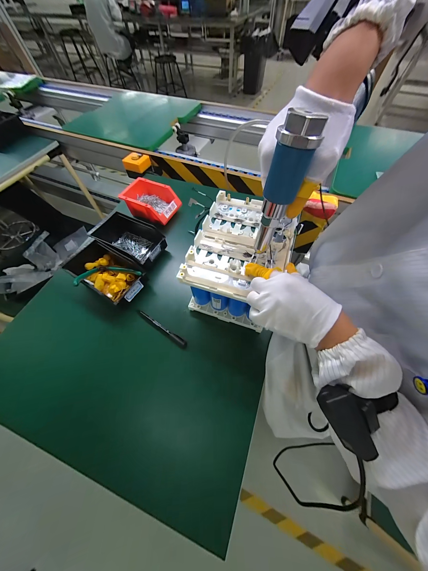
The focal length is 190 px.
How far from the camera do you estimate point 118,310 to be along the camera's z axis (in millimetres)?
477

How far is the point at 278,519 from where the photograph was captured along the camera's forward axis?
818 mm

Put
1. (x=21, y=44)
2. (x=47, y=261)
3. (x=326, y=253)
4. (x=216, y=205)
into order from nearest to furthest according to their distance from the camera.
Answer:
(x=326, y=253) → (x=216, y=205) → (x=47, y=261) → (x=21, y=44)

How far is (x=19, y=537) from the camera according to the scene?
811 mm

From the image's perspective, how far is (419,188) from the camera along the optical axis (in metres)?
0.223

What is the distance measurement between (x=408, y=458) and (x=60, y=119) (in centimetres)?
299.5

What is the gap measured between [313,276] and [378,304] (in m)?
0.100

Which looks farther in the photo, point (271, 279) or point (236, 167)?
point (236, 167)

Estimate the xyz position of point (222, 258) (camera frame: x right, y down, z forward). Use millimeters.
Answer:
(16, -50, 343)

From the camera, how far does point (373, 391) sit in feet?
0.674

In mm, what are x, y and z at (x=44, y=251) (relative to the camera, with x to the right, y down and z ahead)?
(-1163, -237, 1277)

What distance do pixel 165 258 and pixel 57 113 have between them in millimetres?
2285

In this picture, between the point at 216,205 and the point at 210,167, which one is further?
the point at 210,167

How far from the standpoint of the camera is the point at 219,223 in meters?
0.384

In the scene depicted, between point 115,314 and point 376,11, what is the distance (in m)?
0.589

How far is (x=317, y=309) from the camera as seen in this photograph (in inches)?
9.07

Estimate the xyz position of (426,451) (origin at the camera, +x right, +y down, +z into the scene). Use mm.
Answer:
(222, 174, 195)

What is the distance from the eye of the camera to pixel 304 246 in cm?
75.6

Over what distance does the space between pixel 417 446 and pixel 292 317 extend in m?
0.181

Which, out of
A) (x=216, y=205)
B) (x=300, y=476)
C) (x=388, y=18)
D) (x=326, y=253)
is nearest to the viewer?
(x=388, y=18)

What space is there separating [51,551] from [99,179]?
8.054ft

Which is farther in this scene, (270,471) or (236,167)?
(270,471)

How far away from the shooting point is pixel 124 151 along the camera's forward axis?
831 millimetres
